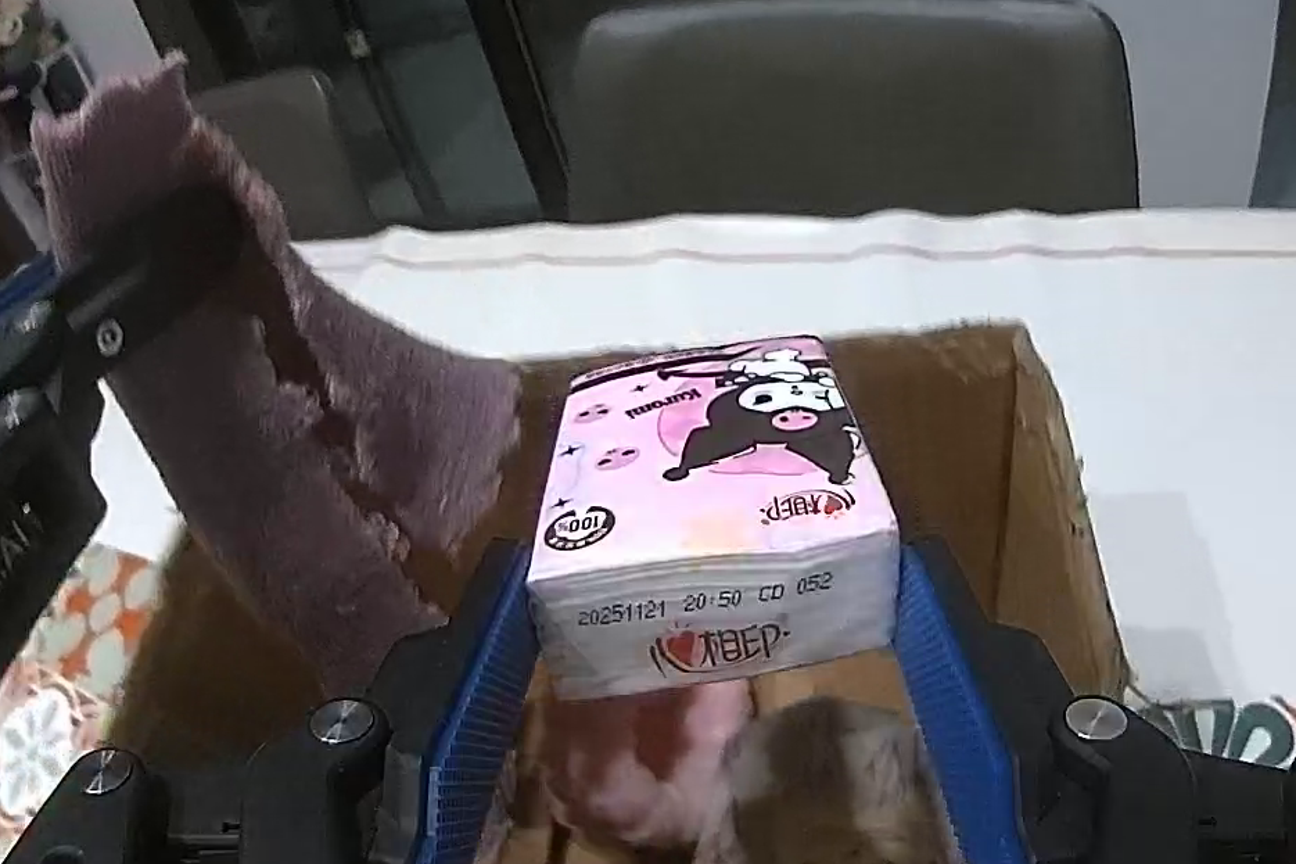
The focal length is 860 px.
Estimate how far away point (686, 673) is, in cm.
11.8
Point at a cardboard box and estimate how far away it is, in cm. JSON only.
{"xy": [959, 411], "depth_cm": 21.8}
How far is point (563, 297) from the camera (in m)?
0.497
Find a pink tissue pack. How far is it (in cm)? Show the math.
Position in the image: (720, 529)
Edges: (534, 540), (883, 488)
Size in the image = sqrt((883 - 534)^2 + (540 - 488)^2) = 353 px
Real size: about 4.9 cm
Distance = focal length * real size / size in the image = 860 * 4.9 / 353 = 11.9 cm
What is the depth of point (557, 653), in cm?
11.5
